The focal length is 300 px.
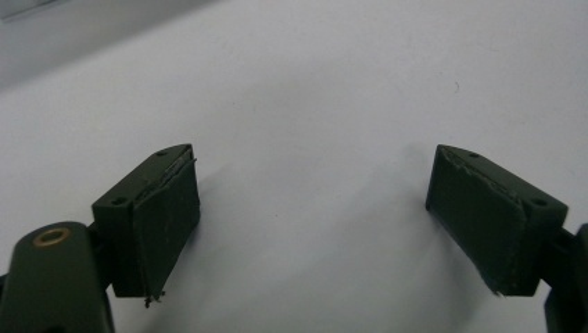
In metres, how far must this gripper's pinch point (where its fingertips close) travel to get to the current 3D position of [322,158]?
0.005

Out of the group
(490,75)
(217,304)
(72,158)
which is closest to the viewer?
(217,304)

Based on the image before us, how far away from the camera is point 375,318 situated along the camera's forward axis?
90 millimetres

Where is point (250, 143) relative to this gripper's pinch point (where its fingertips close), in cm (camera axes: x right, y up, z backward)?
(-2.7, 1.1, -0.3)

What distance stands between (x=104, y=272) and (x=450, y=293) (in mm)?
95

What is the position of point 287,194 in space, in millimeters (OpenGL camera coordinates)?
(-2, -10, -106)

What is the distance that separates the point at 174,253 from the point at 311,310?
0.044m

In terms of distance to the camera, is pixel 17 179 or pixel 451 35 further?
pixel 451 35

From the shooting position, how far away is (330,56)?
0.442 feet

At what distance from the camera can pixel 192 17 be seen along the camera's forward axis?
0.145 m

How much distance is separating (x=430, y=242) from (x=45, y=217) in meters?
0.131

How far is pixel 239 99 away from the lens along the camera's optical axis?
0.124 meters

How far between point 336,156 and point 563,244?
6.8 centimetres

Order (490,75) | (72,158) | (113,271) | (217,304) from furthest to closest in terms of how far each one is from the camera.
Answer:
(490,75) > (72,158) > (217,304) > (113,271)

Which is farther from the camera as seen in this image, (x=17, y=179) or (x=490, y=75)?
(x=490, y=75)

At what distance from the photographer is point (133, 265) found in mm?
64

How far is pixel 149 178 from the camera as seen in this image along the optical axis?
0.072m

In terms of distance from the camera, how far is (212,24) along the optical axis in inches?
5.62

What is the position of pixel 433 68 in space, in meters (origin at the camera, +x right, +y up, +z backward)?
(0.062, 0.043, -0.132)

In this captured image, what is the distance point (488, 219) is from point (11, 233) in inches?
5.60

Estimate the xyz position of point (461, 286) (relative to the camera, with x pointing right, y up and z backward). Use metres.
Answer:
(0.052, -0.038, -0.094)

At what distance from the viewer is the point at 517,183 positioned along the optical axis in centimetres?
6.8

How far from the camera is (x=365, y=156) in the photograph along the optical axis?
11.3 cm

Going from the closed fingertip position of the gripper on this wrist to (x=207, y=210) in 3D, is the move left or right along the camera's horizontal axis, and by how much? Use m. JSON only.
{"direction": "left", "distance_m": 0.040}

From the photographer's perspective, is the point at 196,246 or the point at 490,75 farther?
the point at 490,75

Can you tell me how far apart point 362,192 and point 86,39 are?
0.462 ft

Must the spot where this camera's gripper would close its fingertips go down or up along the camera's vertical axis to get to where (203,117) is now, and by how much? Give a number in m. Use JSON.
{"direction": "up", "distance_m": 0.022}
